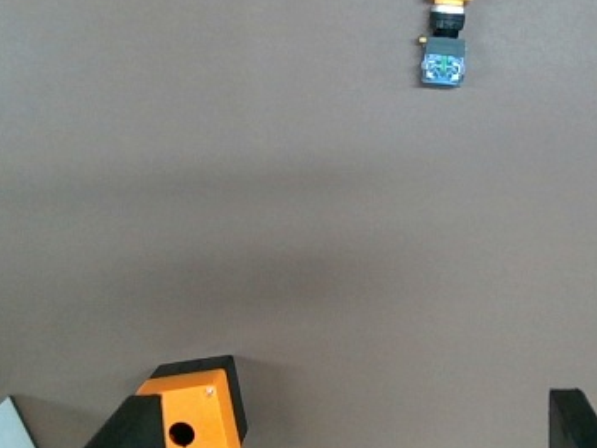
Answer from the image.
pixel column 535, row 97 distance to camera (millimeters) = 532
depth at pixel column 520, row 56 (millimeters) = 527
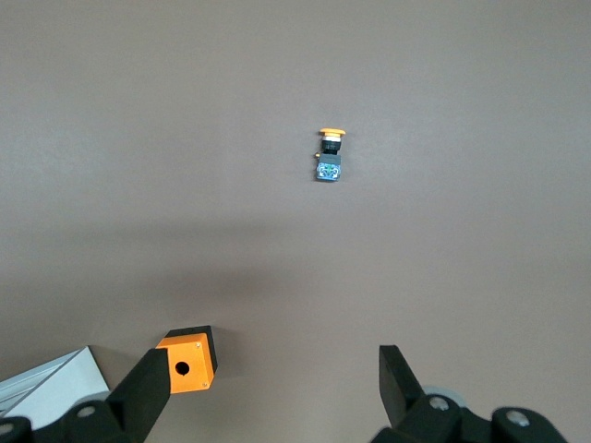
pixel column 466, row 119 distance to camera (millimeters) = 552
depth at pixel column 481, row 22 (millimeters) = 534
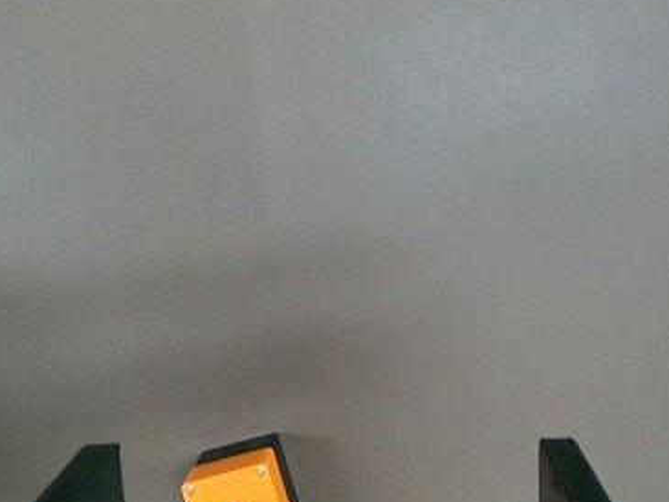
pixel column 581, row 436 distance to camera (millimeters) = 614
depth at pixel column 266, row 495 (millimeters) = 579
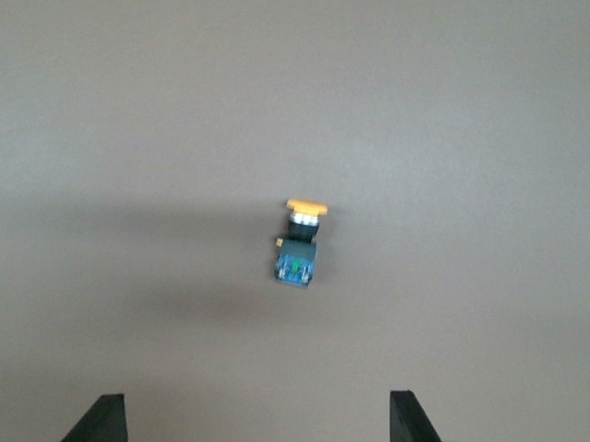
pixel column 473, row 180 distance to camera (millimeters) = 433
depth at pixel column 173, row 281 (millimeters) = 444
